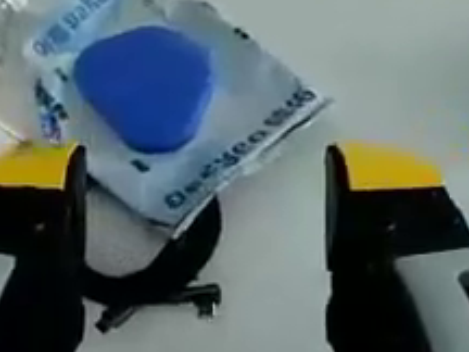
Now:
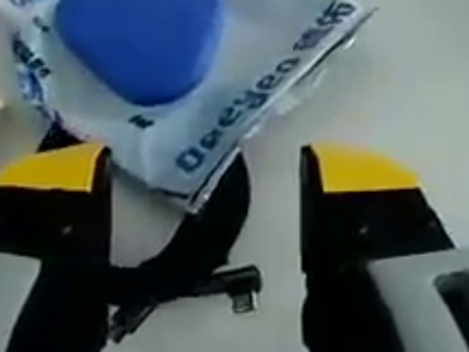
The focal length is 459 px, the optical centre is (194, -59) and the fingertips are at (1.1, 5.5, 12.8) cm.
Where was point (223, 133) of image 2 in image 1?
[202, 183]
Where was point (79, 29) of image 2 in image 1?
[93, 82]
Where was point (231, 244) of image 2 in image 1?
[201, 266]
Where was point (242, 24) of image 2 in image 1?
[227, 97]
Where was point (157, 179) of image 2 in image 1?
[148, 211]
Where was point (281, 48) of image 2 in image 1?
[254, 121]
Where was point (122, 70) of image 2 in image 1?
[127, 122]
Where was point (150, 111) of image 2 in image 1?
[148, 158]
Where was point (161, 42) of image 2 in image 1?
[161, 103]
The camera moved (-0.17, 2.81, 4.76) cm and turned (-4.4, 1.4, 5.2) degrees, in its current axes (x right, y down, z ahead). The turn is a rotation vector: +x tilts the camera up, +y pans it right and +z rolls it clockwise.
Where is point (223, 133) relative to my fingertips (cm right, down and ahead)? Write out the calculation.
Same point in image 1: (202, 183)
Lens distortion: too large to triangulate
Depth ≈ 14.1 cm
Right of the camera ≈ 0.9 cm
Down from the camera ≈ 6.3 cm
Offset = (right, down, depth) - fingertips = (0.9, 6.3, 14.1) - (1.1, 5.5, 12.8) = (-0.2, 0.8, 1.3) cm
Between the fingers? maybe
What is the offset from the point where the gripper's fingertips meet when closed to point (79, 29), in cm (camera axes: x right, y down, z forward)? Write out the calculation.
Same point in image 1: (93, 82)
Lens distortion: too large to triangulate
Depth ≈ 23.2 cm
Right of the camera ≈ -6.1 cm
Down from the camera ≈ 4.6 cm
Offset = (right, down, depth) - fingertips = (-6.1, 4.6, 23.2) - (1.1, 5.5, 12.8) = (-7.2, -0.9, 10.4) cm
Between the fingers? no
